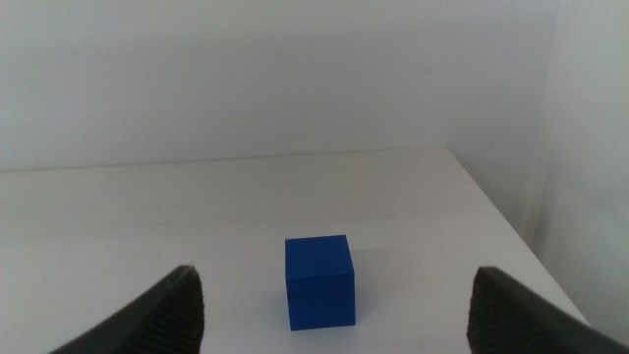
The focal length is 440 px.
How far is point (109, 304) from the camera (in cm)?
37.5
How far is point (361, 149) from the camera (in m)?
0.660
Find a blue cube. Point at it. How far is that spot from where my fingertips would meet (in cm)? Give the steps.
Where the fingertips would meet: pixel (335, 299), depth ≈ 11.9 cm
Blue cube: pixel (319, 280), depth ≈ 31.4 cm
Forward = object depth - fingertip depth = 31.4 - 11.9 = 19.5 cm
Right of the fingertips ≈ 0.1 cm
Down from the fingertips ≈ 4.0 cm
Distance = √(forward² + right² + down²) = √(19.5² + 0.1² + 4.0²) = 19.9 cm
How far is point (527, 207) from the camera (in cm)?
68.2
